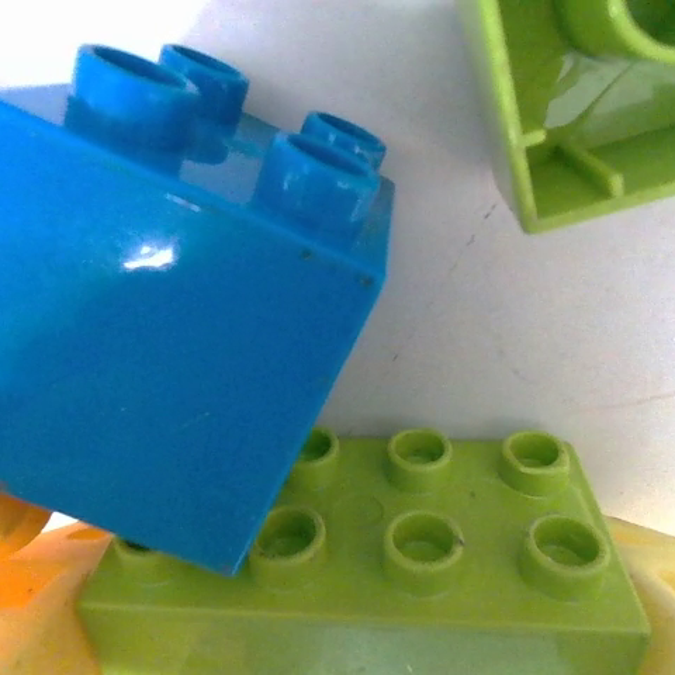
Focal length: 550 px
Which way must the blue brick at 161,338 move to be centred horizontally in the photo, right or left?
right

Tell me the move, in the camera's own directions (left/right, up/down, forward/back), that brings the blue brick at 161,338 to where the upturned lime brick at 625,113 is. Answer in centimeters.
4.5 centimetres to the right, 2.4 centimetres up, 1.4 centimetres forward

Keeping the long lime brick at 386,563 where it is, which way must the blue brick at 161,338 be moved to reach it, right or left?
right

